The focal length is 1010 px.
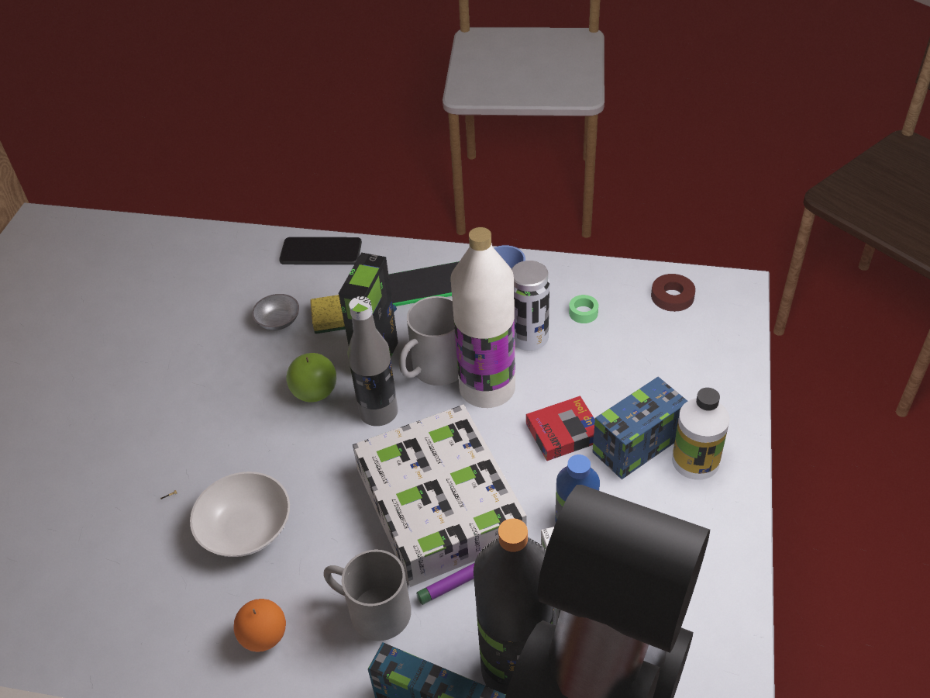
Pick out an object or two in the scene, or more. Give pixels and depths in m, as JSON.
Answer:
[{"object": "box", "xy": [562, 427], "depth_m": 1.481}, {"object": "marker", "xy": [446, 585], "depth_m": 1.323}]

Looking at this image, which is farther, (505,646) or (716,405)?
(716,405)

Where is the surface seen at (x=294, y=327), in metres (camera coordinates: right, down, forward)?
(-0.286, -0.036, 1.685)

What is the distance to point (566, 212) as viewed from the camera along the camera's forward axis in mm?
3119

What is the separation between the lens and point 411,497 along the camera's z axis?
1366mm

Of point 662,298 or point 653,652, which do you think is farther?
point 662,298

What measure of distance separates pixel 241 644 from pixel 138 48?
3.213m

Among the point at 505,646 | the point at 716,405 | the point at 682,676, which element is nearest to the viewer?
the point at 505,646

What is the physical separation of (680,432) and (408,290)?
55.6 cm

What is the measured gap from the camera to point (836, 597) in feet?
7.189

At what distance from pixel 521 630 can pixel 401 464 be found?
370 mm

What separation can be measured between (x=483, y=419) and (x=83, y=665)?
0.643 meters

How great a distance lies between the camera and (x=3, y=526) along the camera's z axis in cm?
144.0

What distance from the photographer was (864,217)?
2.340m

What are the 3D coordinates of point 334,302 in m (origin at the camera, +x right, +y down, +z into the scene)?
(-0.218, -0.078, 1.686)

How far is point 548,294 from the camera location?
1.550m

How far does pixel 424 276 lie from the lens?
174.3 centimetres

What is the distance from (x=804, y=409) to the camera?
2.547 meters
